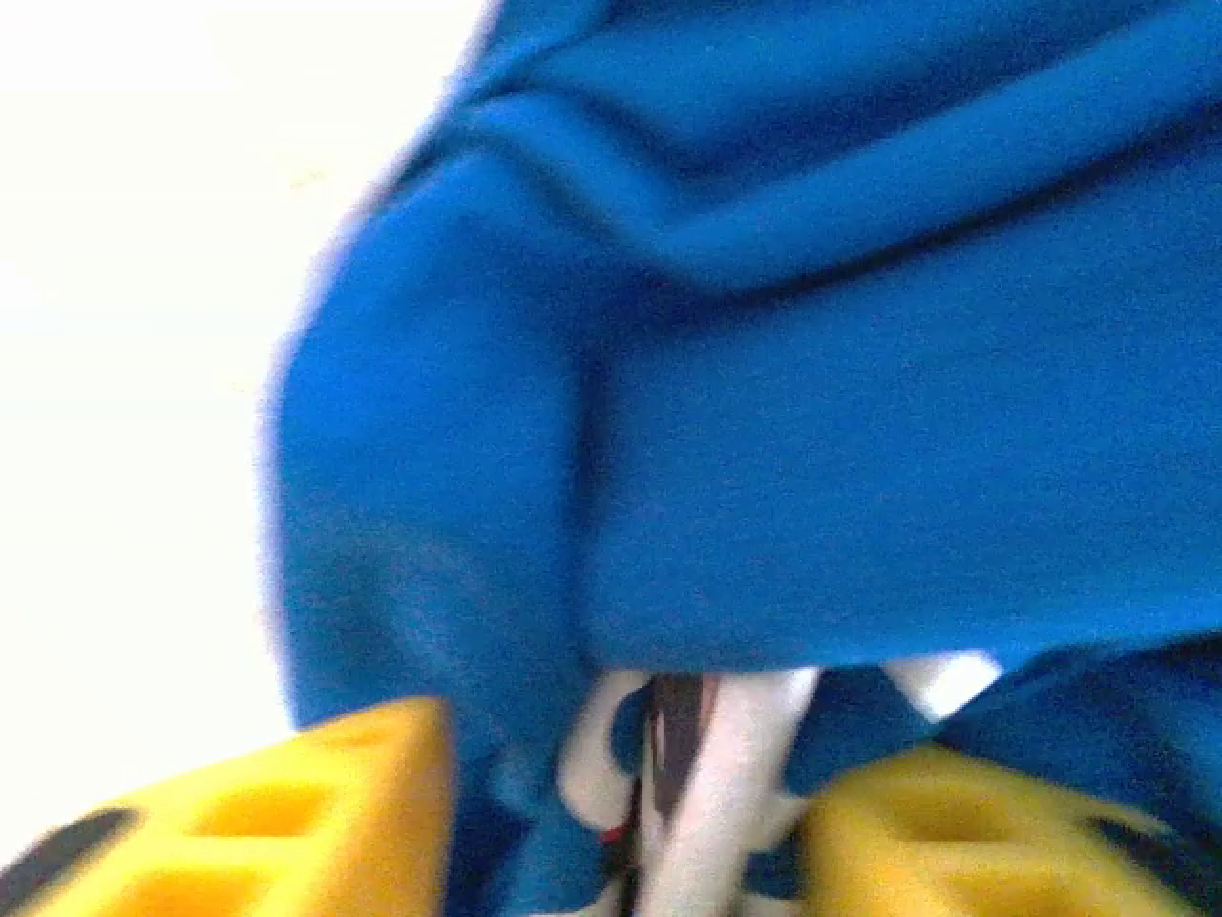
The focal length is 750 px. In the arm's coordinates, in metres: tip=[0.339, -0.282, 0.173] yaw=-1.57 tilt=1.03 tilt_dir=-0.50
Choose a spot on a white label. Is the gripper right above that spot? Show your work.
White label: pixel (716, 765)
Where the gripper would land: (256, 758)
Gap right in the image ≈ -0.015 m, after correcting for the viewing angle (in raw pixels, the point is right of the landing spot)
Gap up in the image ≈ -0.004 m
Image right, in the arm's axes = (cos(yaw), sin(yaw)) = (cos(-1.57), sin(-1.57)) = (0.001, -1.000)
Image up, in the arm's axes = (-sin(yaw), cos(yaw)) = (1.000, 0.001)
Move = gap right * image right + gap up * image up = -0.015 * (0.001, -1.000) + (-0.004) * (1.000, 0.001) = (-0.004, 0.015) m
Goal = tip + move = (0.339, -0.282) + (-0.004, 0.015) = (0.335, -0.267) m
Length of the move = sqrt((-0.004)^2 + 0.015^2) = 0.016 m
Lined up (within 0.02 m)? 0.016 < 0.02, so yes
